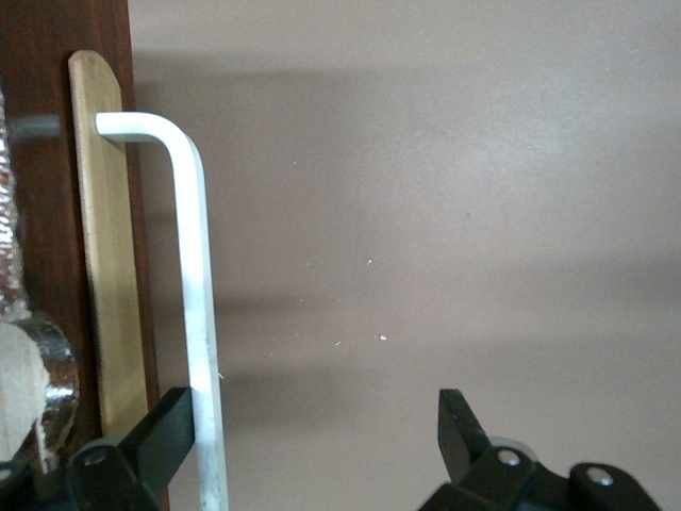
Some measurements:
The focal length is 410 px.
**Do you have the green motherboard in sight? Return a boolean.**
false

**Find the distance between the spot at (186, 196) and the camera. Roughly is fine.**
14 cm

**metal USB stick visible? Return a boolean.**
false

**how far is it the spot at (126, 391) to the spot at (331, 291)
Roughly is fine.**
16 cm

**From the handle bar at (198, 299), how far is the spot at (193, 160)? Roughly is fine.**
5 cm

